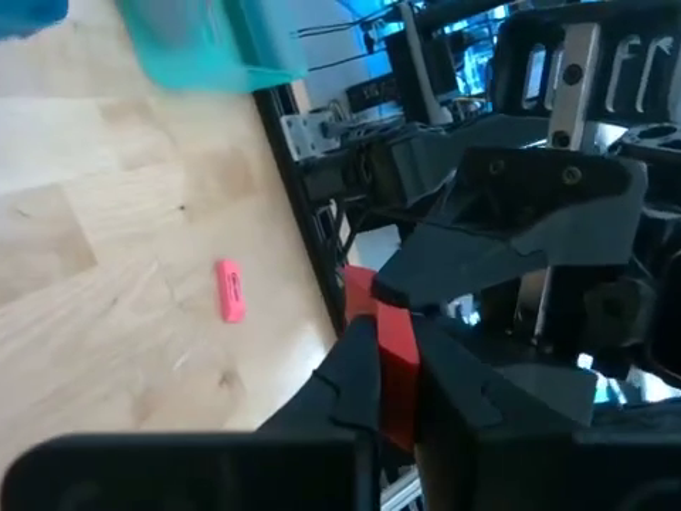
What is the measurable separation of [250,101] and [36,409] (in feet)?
1.204

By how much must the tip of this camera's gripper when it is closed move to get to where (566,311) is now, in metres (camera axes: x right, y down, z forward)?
(0.067, -0.001, 0.049)

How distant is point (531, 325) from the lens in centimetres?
16.2

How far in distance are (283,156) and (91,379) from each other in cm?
33.4

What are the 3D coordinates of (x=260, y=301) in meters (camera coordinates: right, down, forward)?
(-0.072, 0.042, 0.418)

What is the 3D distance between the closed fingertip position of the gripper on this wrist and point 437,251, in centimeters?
2.8

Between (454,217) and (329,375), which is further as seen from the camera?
(454,217)

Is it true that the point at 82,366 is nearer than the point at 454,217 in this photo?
No

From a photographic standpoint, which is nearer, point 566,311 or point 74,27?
point 566,311

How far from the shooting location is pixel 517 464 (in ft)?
0.153

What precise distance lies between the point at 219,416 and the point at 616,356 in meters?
0.265

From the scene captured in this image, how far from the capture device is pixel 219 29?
1.493ft

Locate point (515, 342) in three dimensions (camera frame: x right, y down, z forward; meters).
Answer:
(0.061, 0.031, 0.159)

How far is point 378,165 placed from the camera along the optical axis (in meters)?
0.501

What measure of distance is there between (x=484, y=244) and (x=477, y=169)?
4.4 cm

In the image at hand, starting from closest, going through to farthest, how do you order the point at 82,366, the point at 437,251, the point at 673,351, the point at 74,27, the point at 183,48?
the point at 437,251
the point at 673,351
the point at 82,366
the point at 74,27
the point at 183,48

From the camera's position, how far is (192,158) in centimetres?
37.0

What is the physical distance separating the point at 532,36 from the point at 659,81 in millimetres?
44

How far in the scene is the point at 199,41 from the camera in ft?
1.060

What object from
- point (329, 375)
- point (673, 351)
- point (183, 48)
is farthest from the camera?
point (183, 48)

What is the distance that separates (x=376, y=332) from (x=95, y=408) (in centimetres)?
20.8

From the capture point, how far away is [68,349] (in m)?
0.232

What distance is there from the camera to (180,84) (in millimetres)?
355

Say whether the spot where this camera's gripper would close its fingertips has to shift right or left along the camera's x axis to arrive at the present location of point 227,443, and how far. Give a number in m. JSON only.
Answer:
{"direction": "left", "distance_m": 0.021}

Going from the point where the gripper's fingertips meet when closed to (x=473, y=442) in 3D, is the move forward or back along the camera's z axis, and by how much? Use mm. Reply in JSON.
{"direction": "back", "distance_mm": 51}

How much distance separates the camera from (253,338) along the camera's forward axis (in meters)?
0.394

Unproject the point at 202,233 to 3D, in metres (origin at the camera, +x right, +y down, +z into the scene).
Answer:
(-0.108, -0.017, 0.360)
